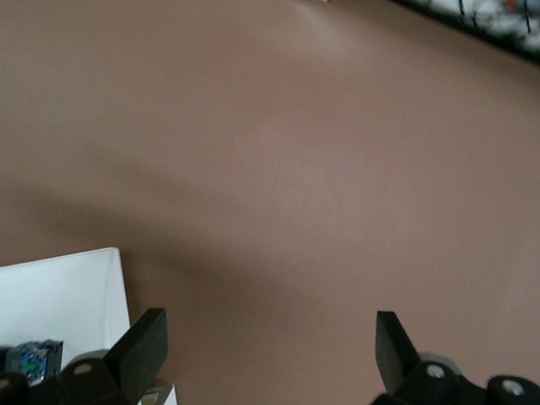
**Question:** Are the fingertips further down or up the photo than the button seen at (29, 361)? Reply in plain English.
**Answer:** In the photo, the fingertips appear further up.

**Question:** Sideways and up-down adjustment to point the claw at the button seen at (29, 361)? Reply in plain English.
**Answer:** Correction is 27.8 cm to the left and 15.0 cm down.

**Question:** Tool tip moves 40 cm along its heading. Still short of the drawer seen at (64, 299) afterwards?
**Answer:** no

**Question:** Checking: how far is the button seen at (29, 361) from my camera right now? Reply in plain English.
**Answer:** Roughly 38.3 cm from the viewpoint.

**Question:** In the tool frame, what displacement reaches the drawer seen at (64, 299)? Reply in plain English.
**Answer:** Using the gripper's own axes, the move from the fingertips to the drawer seen at (64, 299) is 25.6 cm to the left, 9.3 cm down and 23.6 cm forward.

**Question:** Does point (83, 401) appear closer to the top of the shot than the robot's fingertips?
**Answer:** No.

